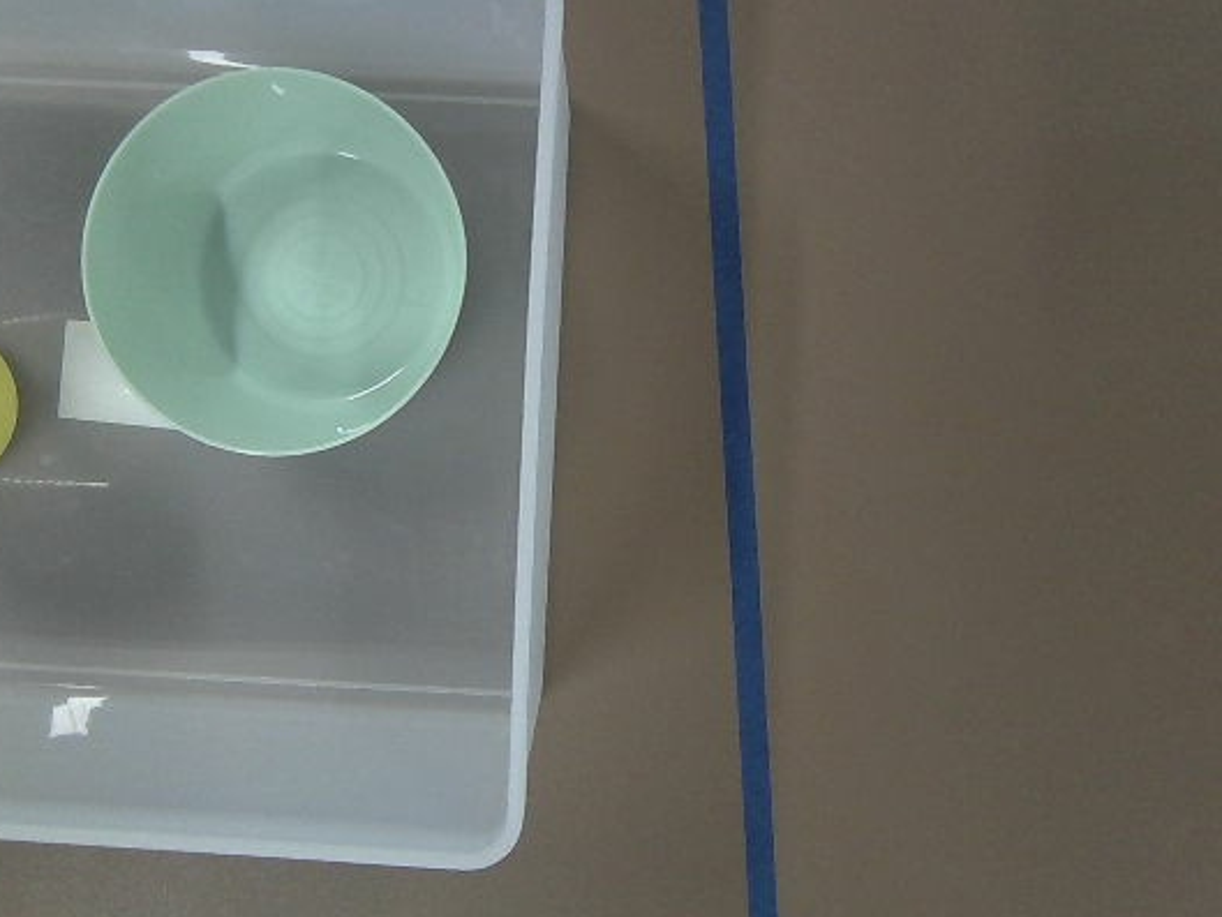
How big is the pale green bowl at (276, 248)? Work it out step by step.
Real size ≈ 11.6 cm
Opposite edges: (138, 124), (409, 395)
Size in the image = √((409 − 138)² + (395 − 124)²) = 383 px
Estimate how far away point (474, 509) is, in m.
0.37
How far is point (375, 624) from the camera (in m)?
0.37
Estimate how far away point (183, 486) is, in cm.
37.5
